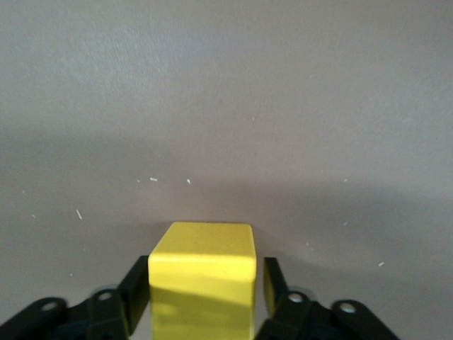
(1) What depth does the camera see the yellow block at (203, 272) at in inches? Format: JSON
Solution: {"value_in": 4.9}
